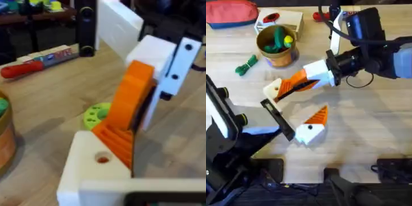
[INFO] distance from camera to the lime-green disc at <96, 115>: 411mm
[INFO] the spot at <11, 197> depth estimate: 303mm
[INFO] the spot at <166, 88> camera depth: 228mm
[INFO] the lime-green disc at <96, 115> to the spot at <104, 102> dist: 77mm
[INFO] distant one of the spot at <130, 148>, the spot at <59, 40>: the spot at <59, 40>
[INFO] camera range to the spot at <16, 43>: 3065mm
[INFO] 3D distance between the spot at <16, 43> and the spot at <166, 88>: 3200mm
